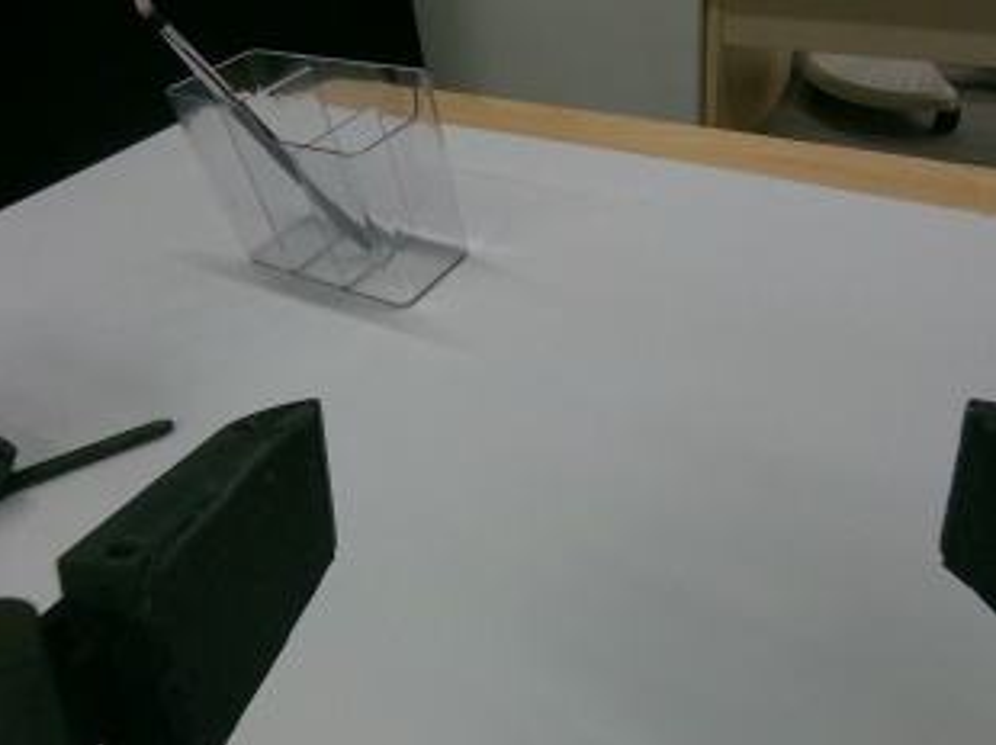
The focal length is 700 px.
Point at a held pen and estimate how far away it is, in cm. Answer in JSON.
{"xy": [94, 451], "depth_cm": 30.3}
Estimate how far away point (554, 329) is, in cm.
33.9
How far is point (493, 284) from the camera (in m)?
0.37
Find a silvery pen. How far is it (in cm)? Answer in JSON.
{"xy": [258, 133], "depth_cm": 32.6}
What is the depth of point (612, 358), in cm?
32.0
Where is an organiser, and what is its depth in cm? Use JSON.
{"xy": [329, 178], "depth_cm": 32.1}
